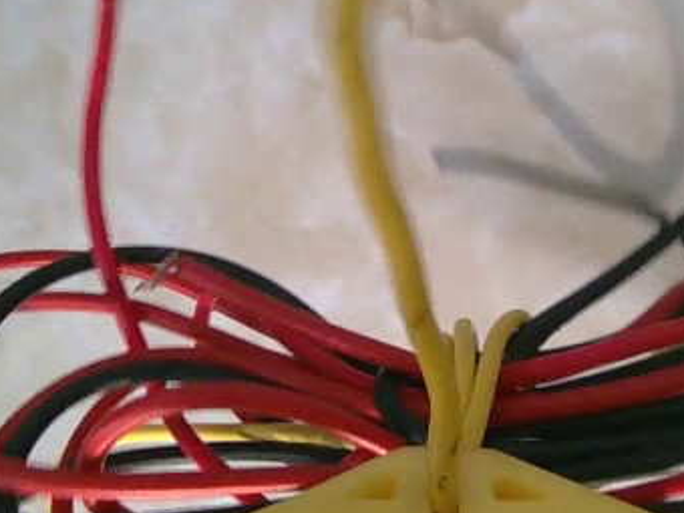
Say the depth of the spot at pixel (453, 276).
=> 8.6 in.
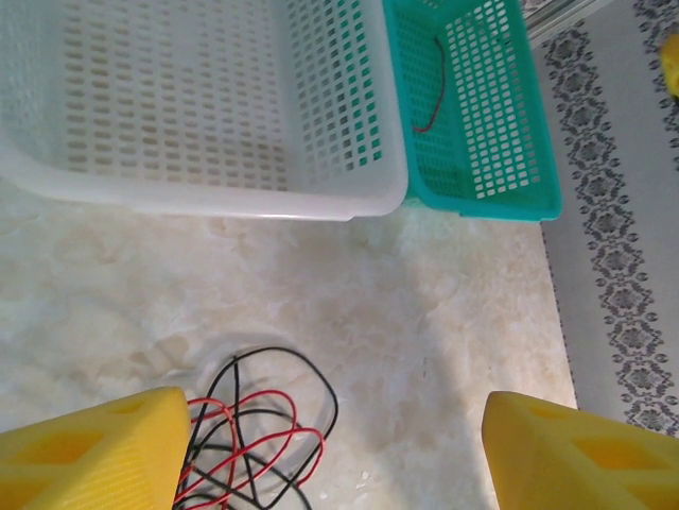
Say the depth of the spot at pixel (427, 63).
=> 21.8 in.
